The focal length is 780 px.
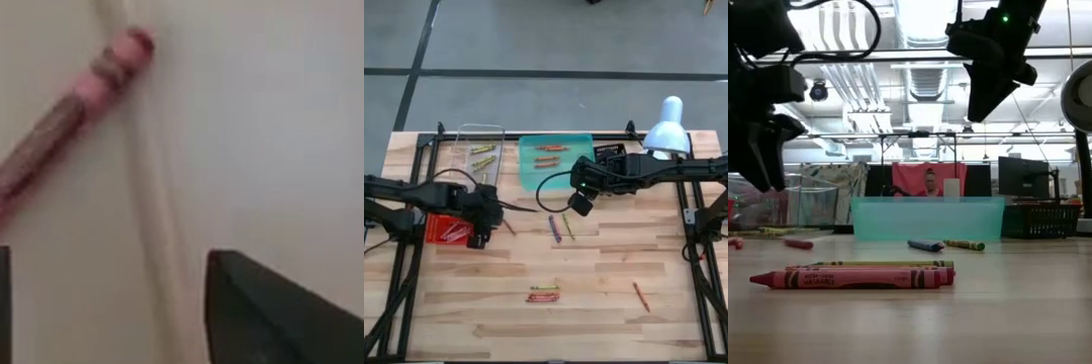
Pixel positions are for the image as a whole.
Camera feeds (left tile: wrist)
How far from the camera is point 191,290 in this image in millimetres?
175

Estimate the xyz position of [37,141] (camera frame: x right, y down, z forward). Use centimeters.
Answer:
(-3.3, -0.9, 17.3)

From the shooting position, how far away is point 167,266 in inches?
6.89

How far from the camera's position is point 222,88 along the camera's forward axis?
177 millimetres

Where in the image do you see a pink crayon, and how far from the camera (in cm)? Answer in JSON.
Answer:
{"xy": [12, 179], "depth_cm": 17.1}

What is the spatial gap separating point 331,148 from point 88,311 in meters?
0.064

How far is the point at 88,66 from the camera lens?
176 mm

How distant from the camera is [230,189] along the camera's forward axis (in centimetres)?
17.6

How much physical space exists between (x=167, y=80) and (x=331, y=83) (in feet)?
0.116

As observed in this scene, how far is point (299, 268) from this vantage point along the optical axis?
0.176 meters

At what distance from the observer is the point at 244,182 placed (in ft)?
0.579

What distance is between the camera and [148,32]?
0.580ft

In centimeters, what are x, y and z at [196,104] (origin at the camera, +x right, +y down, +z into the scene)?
(0.3, -1.7, 17.7)

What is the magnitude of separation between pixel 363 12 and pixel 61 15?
0.218ft

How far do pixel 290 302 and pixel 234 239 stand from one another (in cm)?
8.5
